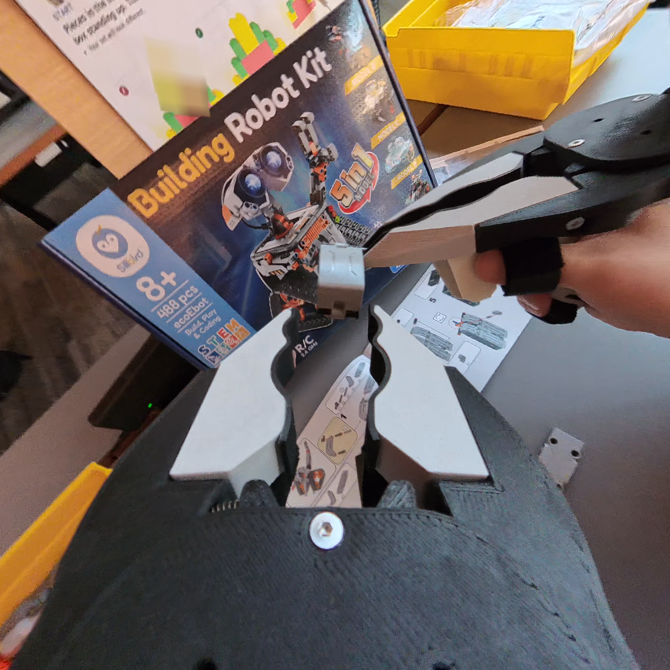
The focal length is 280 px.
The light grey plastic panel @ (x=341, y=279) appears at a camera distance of 147 mm.
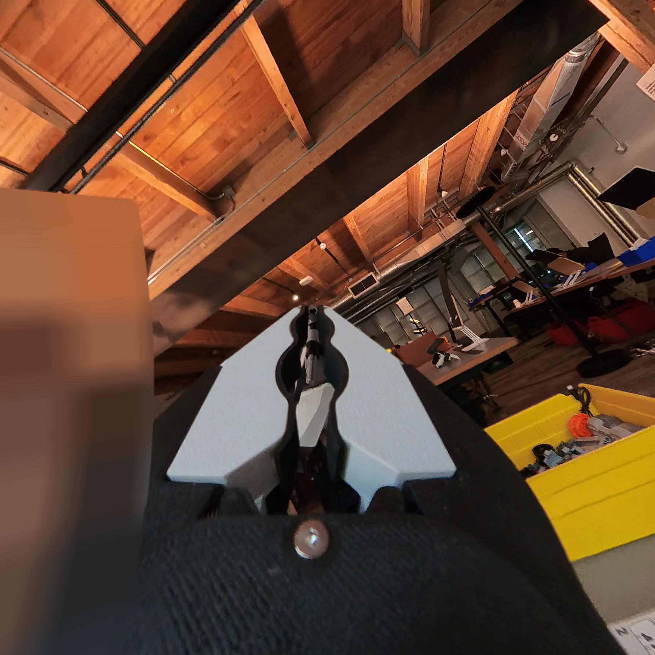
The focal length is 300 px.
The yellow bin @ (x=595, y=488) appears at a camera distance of 335 mm.
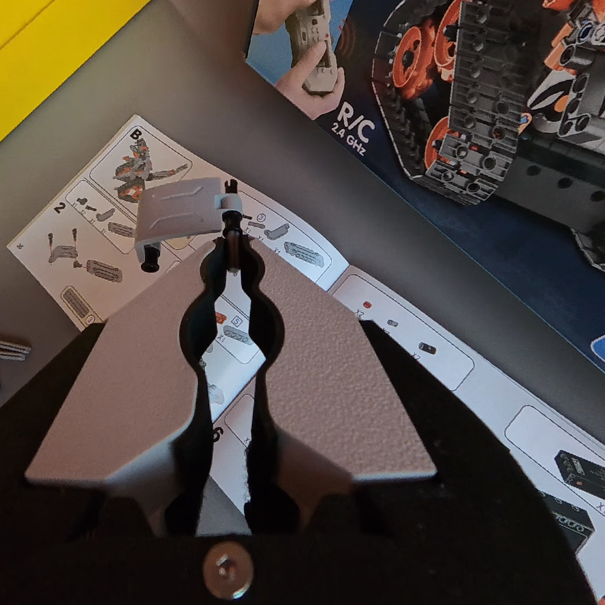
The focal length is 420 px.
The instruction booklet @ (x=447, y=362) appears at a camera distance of 209 mm.
